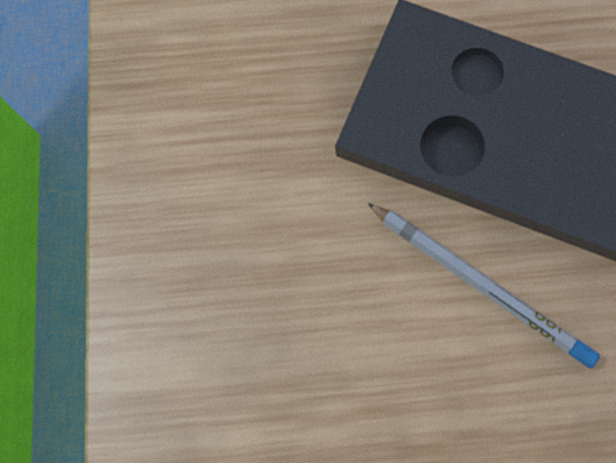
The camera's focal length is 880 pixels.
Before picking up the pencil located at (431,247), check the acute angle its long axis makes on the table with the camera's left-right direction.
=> about 37°
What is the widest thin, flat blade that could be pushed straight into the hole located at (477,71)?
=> about 28 millimetres
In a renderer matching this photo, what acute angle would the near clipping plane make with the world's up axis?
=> about 75°
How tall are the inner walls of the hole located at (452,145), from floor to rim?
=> about 14 millimetres
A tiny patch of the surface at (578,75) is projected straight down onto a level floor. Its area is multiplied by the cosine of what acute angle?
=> about 0°
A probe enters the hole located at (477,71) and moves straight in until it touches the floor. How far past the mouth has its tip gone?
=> about 8 millimetres
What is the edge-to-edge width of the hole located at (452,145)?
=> about 33 millimetres
